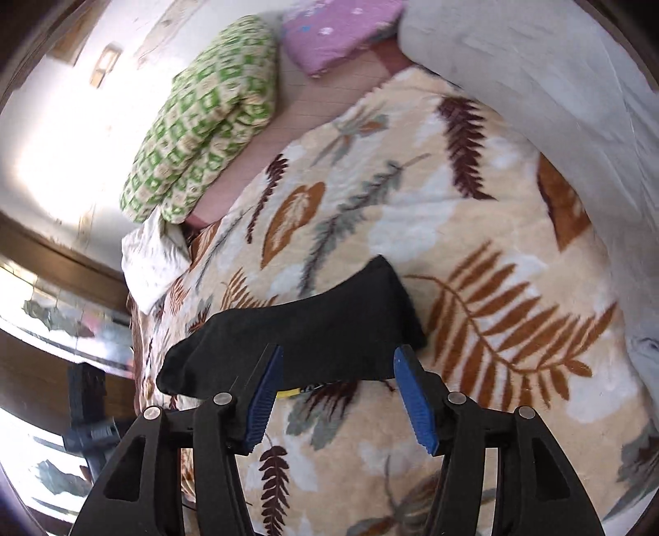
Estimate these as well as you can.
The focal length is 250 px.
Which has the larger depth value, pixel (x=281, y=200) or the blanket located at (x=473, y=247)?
Pixel (x=281, y=200).
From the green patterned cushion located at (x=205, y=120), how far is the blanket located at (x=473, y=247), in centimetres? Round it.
46 centimetres.
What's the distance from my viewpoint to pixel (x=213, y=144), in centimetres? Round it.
42 centimetres.
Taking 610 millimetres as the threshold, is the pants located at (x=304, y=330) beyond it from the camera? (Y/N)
N.
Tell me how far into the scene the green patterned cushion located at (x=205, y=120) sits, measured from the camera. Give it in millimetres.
336 millimetres.
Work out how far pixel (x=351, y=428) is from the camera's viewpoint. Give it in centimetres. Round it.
21 centimetres.
